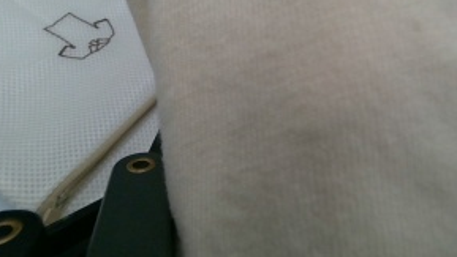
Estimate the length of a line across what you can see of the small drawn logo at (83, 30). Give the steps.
True span ≈ 4.8 cm
Edge pixels: (65, 42), (105, 18)
Span in pixels = √((105 − 65)² + (42 − 18)²) = 47 px
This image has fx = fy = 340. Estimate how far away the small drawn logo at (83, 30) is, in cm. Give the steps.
Depth = focal length × true span / span in pixels = 340 × 4.8 / 47 = 34.7 cm
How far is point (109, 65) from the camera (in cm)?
32.2
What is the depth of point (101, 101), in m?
0.297
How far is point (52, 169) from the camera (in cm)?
25.3
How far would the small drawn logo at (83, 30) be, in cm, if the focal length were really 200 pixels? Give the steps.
Depth = focal length × true span / span in pixels = 200 × 4.8 / 47 = 20.4 cm
